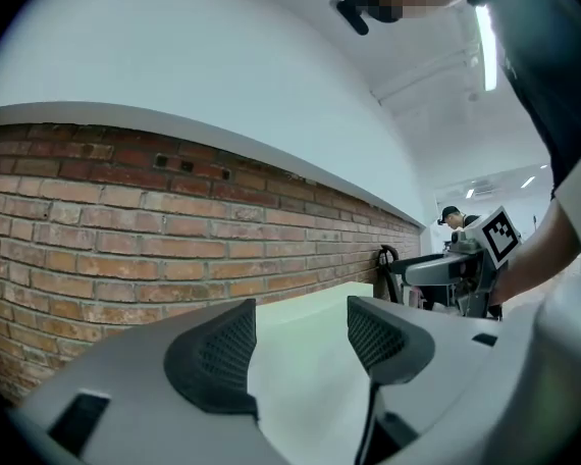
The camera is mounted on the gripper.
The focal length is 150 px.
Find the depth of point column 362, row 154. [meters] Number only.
0.749
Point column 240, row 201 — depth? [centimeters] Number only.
48.2
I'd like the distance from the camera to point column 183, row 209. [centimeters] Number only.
38.4
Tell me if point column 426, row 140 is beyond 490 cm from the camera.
No.
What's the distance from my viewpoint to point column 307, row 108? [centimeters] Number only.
50.9
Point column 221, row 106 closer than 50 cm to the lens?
Yes.
